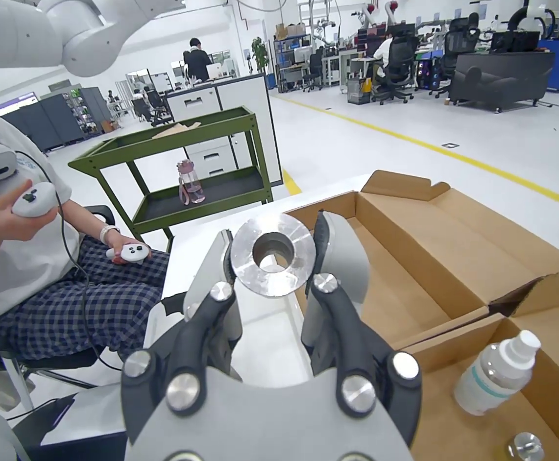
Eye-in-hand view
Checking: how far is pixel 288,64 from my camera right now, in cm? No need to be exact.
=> About 536 cm
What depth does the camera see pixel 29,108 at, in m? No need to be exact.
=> About 4.12 m
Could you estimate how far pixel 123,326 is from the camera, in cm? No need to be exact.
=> About 50 cm
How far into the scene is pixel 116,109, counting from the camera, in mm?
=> About 5168 mm
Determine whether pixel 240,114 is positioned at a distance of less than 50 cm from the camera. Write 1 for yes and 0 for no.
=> 0
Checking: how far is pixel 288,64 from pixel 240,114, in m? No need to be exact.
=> About 5.39 m
